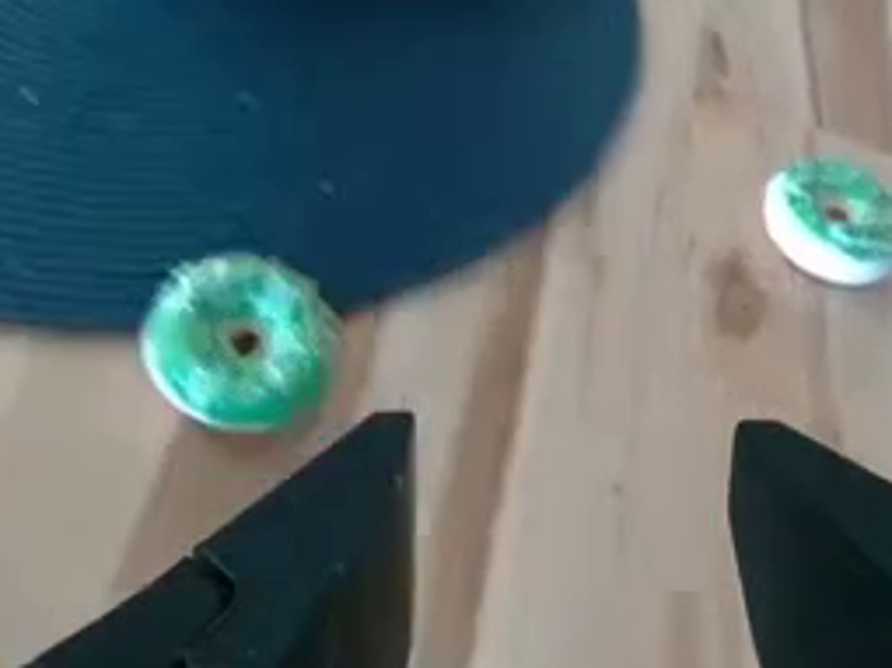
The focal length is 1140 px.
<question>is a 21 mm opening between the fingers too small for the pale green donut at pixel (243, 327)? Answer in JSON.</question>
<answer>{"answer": true}</answer>
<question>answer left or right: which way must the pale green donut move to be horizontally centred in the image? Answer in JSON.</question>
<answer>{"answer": "right"}</answer>
